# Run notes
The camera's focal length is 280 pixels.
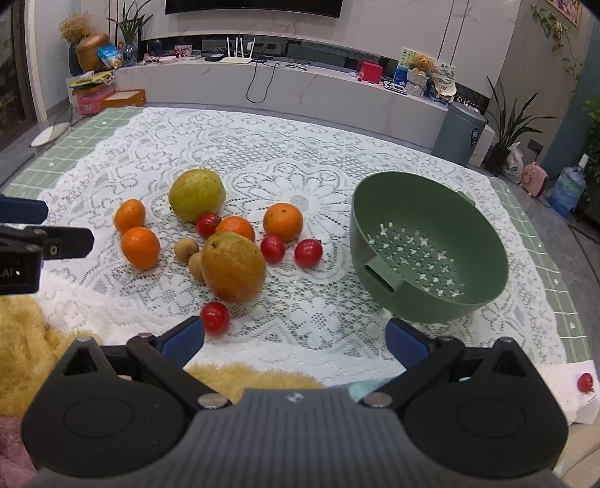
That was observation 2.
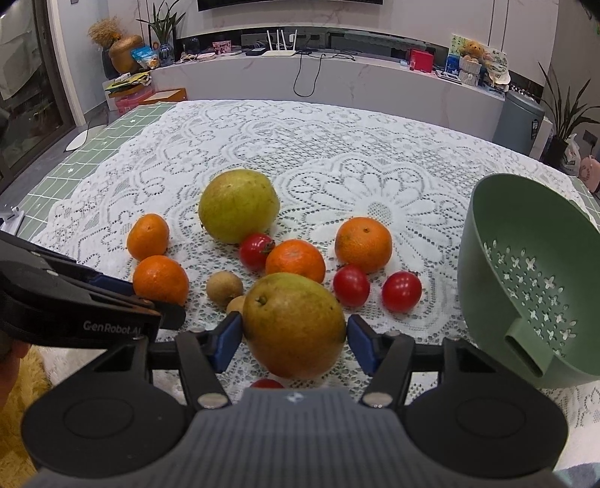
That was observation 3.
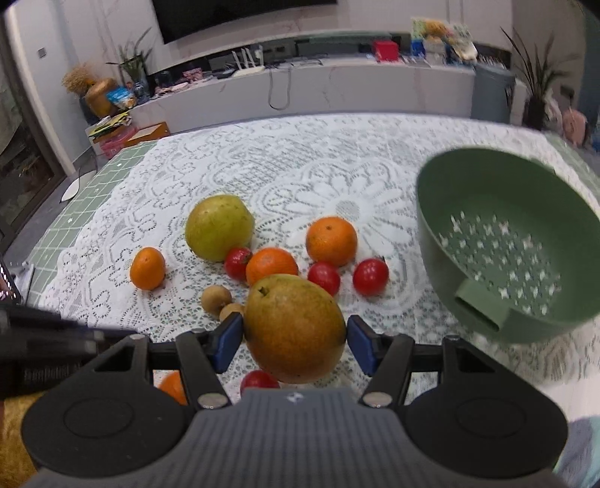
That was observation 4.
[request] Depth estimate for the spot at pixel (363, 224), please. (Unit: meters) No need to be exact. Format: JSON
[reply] {"value_m": 0.29}
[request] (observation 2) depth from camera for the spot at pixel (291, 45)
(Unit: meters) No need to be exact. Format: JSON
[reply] {"value_m": 1.59}
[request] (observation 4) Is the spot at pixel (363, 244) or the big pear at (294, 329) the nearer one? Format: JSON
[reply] {"value": "big pear at (294, 329)"}
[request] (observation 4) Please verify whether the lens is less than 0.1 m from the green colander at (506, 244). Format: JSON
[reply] {"value": false}
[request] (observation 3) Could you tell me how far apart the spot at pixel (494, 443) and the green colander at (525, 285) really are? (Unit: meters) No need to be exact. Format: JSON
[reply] {"value_m": 0.27}
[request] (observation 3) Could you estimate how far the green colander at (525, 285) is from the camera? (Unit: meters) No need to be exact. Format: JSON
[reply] {"value_m": 0.22}
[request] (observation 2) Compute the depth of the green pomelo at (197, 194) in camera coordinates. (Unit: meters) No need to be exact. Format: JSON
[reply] {"value_m": 0.31}
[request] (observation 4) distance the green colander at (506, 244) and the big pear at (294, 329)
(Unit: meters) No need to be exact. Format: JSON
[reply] {"value_m": 0.26}
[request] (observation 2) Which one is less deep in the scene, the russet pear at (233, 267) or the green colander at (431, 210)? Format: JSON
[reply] {"value": "russet pear"}
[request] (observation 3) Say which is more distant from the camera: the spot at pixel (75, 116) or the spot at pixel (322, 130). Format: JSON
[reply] {"value": "spot at pixel (75, 116)"}
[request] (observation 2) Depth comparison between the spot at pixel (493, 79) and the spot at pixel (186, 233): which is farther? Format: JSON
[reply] {"value": "spot at pixel (493, 79)"}
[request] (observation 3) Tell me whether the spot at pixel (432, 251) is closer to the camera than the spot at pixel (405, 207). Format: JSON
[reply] {"value": true}
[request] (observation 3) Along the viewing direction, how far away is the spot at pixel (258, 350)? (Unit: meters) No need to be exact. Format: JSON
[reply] {"value_m": 0.13}
